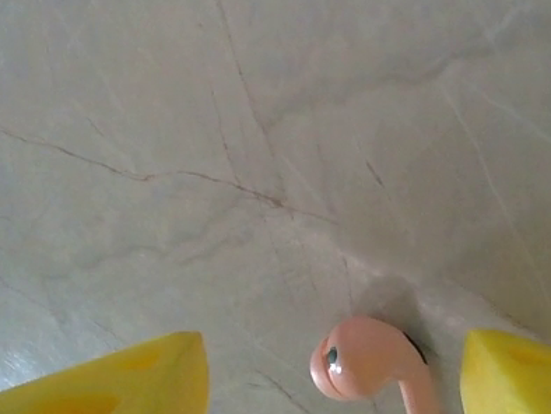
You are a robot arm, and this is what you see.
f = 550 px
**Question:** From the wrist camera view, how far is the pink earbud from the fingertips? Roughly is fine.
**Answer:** 15 mm

